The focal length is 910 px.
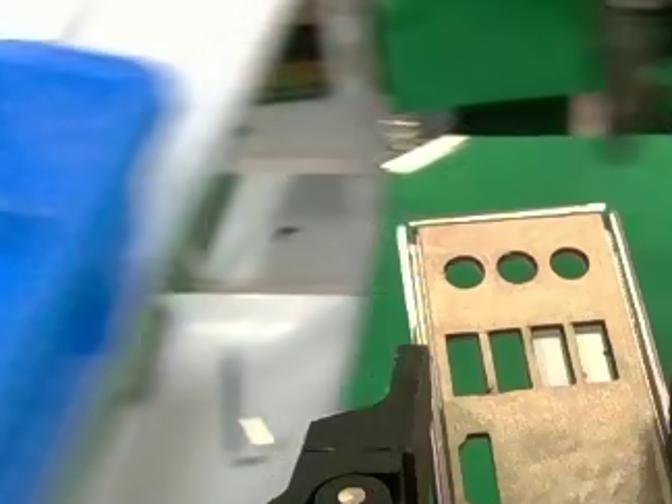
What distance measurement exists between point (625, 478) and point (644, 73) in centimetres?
15.7

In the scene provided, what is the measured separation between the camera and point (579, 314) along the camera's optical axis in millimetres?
173

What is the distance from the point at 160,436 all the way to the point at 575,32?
0.80 meters

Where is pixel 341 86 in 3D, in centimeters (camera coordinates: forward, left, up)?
(76.9, -0.8, 13.4)

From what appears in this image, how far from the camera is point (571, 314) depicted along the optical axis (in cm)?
17.3

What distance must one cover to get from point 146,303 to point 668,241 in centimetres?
50.8

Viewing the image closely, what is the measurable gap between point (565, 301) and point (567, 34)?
3.751 ft

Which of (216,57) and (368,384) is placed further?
(368,384)

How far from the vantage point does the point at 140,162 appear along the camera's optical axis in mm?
322

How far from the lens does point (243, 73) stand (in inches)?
17.70

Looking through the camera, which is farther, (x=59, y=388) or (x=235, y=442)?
(x=235, y=442)

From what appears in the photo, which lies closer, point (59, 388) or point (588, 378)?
point (588, 378)

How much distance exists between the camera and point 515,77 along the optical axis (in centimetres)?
129.4

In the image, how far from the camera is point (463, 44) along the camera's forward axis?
50.26 inches

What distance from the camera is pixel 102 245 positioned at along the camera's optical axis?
297 mm

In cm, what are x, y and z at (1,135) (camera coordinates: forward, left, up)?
(36.0, 11.9, 4.1)

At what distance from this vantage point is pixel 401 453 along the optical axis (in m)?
0.13

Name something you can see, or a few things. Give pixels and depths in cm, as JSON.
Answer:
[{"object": "plate", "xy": [554, 467], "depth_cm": 15.4}]
